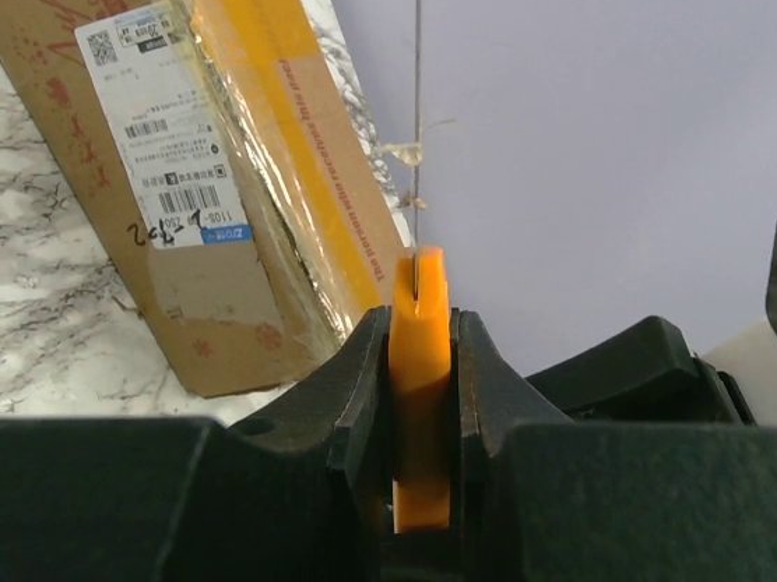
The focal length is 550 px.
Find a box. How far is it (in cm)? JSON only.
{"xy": [190, 115], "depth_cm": 29.6}
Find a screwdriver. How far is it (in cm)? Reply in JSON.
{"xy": [421, 309], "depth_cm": 10.5}
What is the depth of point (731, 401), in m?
0.152
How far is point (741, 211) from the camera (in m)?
0.656
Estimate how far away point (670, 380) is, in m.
0.148
